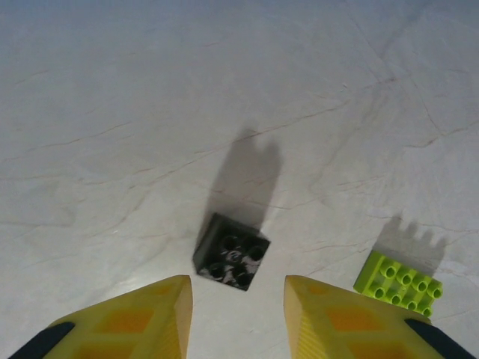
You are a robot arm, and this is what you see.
Query: If I crop a thin strip at a time from the left side, which of the black lego seen at (230, 261) or the lime lego seen at (398, 280) stays in the picture longer? Format: JSON
Result: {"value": "the lime lego"}
Query: Seen from the wrist camera, if the lime lego seen at (398, 280) were carried over to a box held by the gripper, which way would the lime lego seen at (398, 280) move, left or right? Format: JSON
Result: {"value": "left"}
